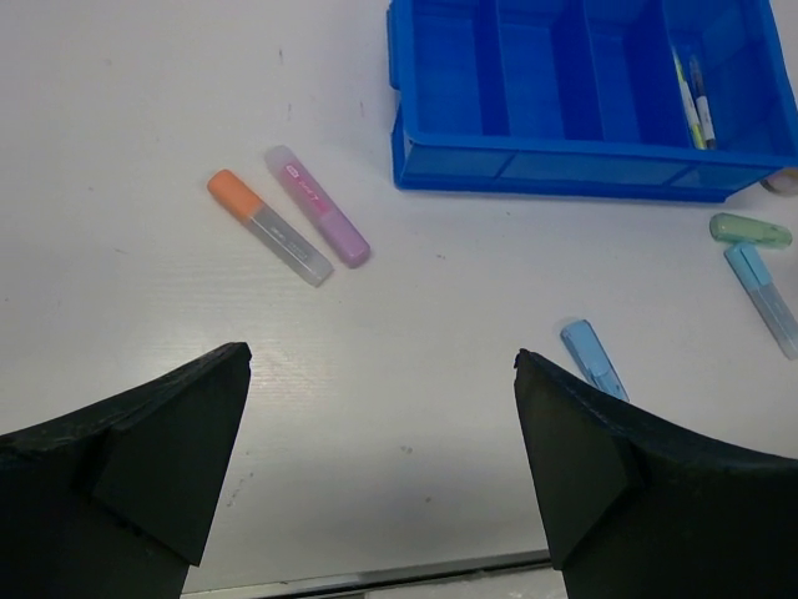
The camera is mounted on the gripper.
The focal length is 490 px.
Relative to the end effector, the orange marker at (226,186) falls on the left.
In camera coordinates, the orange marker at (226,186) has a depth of 380 millimetres.
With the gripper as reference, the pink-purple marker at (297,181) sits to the left.
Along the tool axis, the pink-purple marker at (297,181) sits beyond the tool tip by 245 millimetres.
